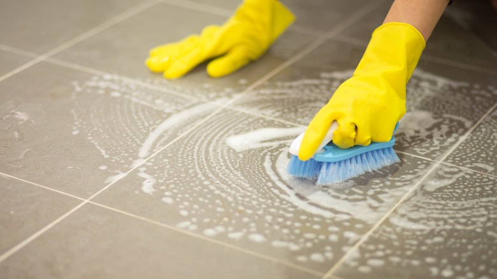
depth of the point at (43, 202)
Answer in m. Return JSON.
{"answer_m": 1.30}
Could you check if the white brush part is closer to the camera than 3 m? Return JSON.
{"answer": true}
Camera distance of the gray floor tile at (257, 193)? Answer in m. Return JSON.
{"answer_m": 1.33}
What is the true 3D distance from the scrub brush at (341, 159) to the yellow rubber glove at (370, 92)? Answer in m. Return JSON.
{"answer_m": 0.11}
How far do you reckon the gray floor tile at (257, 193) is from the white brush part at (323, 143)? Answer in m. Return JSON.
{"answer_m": 0.11}
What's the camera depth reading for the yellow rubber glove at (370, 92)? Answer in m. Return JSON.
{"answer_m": 1.37}
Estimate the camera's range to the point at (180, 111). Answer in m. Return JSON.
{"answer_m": 1.54}
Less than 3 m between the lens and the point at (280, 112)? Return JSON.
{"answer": true}
